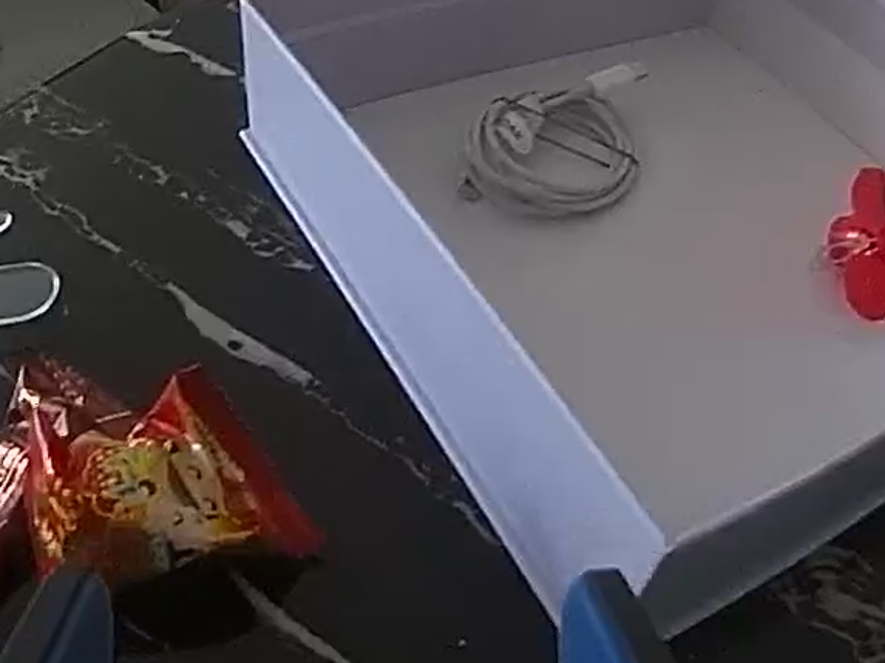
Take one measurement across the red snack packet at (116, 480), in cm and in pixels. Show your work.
Actual size ≈ 5.5 cm
Edges: (28, 494), (265, 458)
Size in the image = sqrt((265 - 28)^2 + (494 - 458)^2) = 240 px
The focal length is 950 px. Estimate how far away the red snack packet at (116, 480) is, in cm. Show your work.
Distance = focal length * actual size / size in the image = 950 * 5.5 / 240 = 21.8 cm
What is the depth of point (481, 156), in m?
0.301
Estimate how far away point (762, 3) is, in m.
0.356
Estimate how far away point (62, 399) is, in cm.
24.1
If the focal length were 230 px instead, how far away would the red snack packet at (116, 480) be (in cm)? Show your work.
Distance = focal length * actual size / size in the image = 230 * 5.5 / 240 = 5.3 cm
